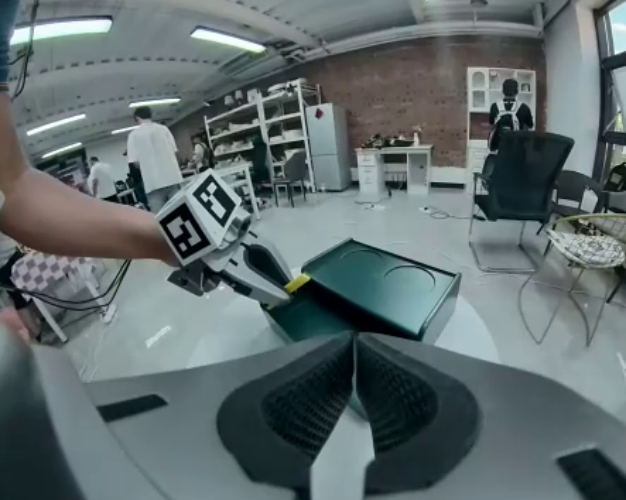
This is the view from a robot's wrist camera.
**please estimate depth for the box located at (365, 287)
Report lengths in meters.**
~0.336 meters

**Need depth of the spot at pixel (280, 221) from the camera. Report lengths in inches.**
~124.6 inches

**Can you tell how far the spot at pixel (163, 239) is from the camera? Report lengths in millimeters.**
~250 millimeters

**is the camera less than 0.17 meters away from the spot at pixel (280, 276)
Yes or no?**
no

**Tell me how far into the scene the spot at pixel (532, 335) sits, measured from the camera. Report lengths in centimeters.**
~79.4 centimeters

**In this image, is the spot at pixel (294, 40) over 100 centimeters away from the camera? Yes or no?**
yes

